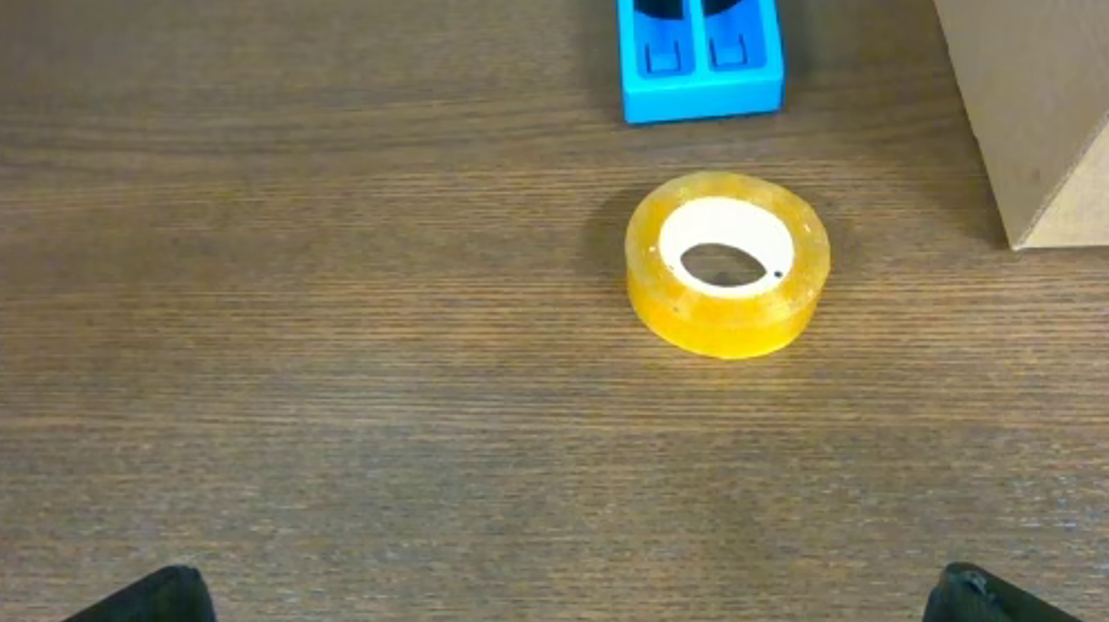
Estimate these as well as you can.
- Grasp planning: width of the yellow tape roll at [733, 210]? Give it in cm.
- About 5.5 cm
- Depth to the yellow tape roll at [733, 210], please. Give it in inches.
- About 8.3 in
